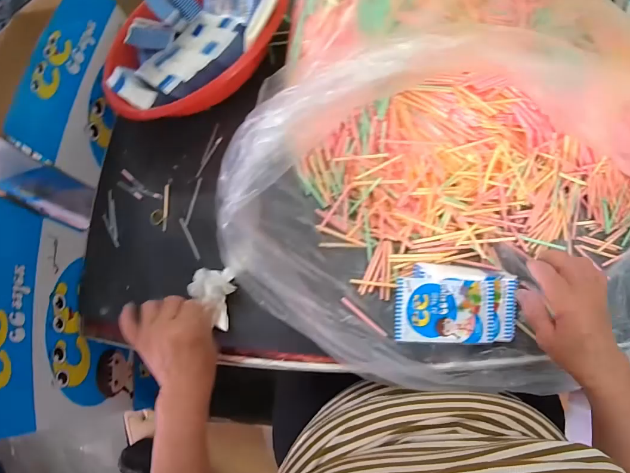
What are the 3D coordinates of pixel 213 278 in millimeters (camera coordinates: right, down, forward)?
(-118, 48, 413)

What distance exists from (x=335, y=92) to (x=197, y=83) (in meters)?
0.222

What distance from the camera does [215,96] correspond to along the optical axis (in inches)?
16.67

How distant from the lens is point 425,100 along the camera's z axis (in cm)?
38.4

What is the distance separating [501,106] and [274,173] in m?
0.264

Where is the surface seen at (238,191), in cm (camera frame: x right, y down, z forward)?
(-7.1, -3.9, 33.0)

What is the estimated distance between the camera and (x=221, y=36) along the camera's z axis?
0.444 m

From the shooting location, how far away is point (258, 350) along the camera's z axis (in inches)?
16.25

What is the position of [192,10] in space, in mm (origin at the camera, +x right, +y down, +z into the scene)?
(-199, -313, 444)

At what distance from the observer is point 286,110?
0.311m

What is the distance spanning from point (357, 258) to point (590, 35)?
0.413 m

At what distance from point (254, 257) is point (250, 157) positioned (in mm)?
102

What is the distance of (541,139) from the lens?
367mm

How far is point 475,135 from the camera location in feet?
1.259

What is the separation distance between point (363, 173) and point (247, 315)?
210mm

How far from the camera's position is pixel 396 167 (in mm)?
402

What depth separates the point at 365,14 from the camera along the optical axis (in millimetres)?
370
